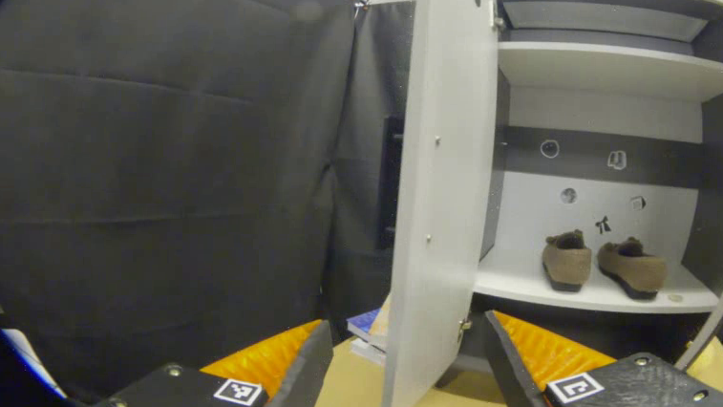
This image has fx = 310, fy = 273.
Is point (372, 343) nearer the camera than point (445, 328) is?
A) Yes
B) No
Answer: B
Is point (247, 66) nearer the camera than point (637, 37) is?
A) No
B) Yes
Answer: A
Is point (196, 214) nearer the camera than point (454, 260) is?
A) No
B) Yes
Answer: A
